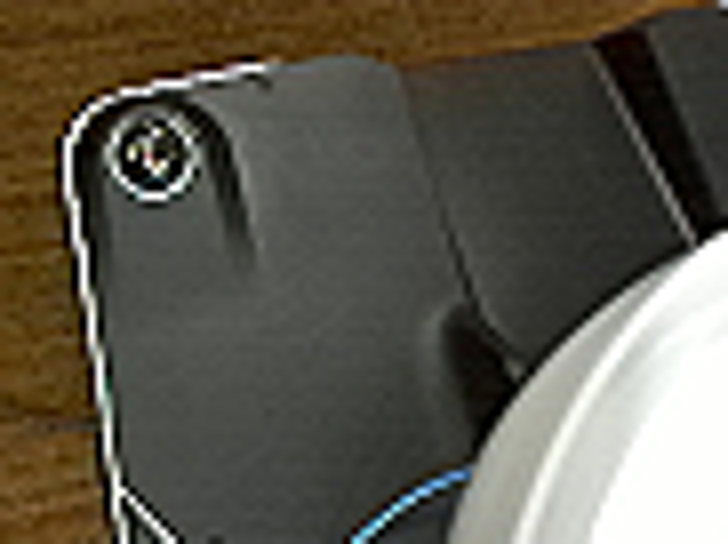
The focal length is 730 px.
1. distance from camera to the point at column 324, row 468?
About 40.1 centimeters.
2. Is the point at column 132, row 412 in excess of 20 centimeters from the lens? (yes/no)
Yes.
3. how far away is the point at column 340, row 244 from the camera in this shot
About 45.3 centimeters.
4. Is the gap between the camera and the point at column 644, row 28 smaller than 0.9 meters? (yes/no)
Yes.
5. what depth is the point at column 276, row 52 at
About 78.5 centimeters.
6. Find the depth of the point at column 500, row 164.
About 53.5 centimeters.
